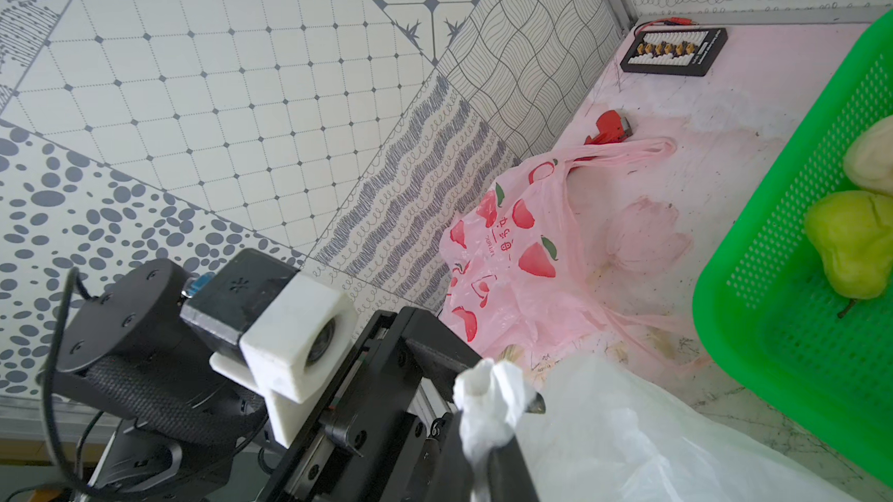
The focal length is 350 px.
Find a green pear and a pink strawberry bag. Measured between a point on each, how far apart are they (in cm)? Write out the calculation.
Green pear: pixel (862, 228), depth: about 29.1 cm
Pink strawberry bag: pixel (519, 299), depth: about 44.7 cm
Offset across the image: about 28.1 cm
Depth offset = 44.7 - 29.1 = 15.6 cm
Straight-line distance = sqrt(offset across the image^2 + depth offset^2) = sqrt(28.1^2 + 15.6^2) = 32.1 cm
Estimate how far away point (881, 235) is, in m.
0.287
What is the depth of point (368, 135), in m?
0.542
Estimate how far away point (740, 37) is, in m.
0.506
